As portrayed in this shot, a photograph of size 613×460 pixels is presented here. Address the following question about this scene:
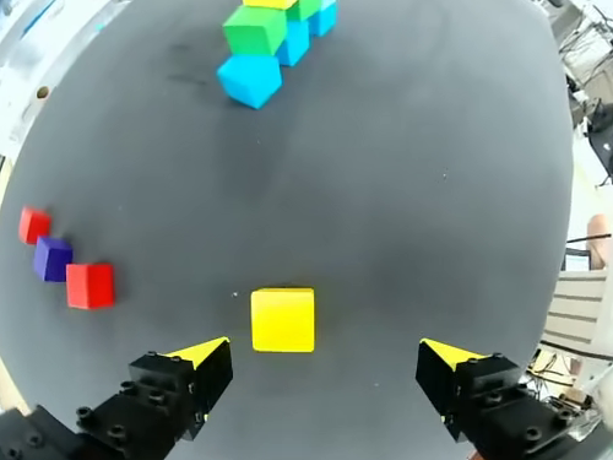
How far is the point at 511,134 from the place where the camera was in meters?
0.165

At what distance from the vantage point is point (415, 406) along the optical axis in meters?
0.135

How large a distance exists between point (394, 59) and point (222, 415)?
0.306 meters

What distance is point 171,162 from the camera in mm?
167

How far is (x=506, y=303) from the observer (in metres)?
0.144

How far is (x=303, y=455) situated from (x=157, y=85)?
1.067 feet

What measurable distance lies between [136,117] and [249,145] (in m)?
0.120

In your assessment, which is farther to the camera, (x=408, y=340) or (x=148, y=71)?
(x=148, y=71)

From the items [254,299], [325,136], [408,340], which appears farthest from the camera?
[325,136]

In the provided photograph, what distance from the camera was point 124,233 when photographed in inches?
6.30

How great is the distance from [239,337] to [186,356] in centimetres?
7.2

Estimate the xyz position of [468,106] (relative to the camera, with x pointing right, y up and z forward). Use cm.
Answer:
(13.4, 10.9, 16.9)

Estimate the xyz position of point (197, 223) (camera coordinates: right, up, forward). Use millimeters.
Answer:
(-71, 5, 159)

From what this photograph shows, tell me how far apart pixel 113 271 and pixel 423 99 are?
0.897ft

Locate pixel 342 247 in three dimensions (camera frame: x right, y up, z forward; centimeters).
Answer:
(2.2, -1.0, 15.4)

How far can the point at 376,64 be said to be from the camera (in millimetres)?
175

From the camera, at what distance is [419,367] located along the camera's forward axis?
9.3cm

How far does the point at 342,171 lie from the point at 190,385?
14.3 cm

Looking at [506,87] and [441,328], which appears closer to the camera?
[441,328]

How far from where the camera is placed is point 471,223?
0.505 ft

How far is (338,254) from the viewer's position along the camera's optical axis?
153mm

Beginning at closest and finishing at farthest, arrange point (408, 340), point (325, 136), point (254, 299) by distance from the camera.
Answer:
point (254, 299) < point (408, 340) < point (325, 136)

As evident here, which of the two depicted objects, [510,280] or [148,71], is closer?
[510,280]
